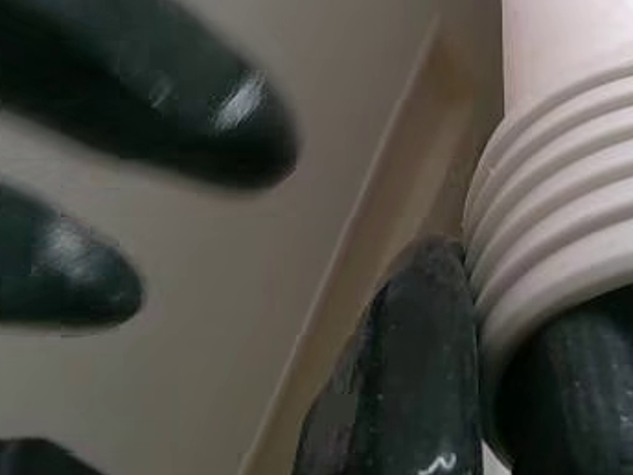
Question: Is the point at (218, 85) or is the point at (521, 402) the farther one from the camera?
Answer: the point at (218, 85)

